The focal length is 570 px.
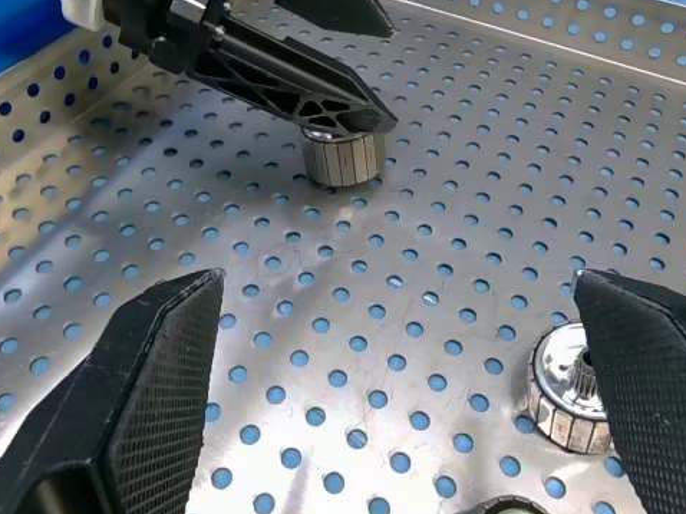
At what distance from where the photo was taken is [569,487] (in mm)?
178

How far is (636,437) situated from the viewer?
0.083 metres

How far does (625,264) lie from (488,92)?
0.385 ft

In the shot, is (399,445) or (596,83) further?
(596,83)

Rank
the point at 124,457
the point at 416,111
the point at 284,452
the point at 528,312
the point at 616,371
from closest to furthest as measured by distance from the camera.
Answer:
the point at 124,457, the point at 616,371, the point at 284,452, the point at 528,312, the point at 416,111

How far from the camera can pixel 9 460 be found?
5.8cm

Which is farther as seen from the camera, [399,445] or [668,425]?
[399,445]

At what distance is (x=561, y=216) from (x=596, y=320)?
0.159 meters

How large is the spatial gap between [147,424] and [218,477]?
0.117 metres

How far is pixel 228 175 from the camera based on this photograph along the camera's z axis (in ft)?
0.826

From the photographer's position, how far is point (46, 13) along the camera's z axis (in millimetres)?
229

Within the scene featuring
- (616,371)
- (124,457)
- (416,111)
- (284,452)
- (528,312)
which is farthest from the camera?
(416,111)

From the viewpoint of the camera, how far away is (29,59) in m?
0.230

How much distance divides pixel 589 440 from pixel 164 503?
145 millimetres

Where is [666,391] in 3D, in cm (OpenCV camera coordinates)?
(4.3, 1.8, 7.6)

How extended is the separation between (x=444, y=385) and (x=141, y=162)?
0.529 ft

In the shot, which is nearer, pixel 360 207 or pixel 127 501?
pixel 127 501

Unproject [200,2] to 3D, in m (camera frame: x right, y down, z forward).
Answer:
(-0.044, -0.078, 0.168)

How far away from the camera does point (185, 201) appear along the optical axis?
23.8 centimetres

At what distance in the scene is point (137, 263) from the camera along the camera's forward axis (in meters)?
0.218

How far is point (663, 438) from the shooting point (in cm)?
7.7

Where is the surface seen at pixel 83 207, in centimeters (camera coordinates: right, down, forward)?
(-10.8, -2.1, 23.3)

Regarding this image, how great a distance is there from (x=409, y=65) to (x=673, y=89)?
146 mm
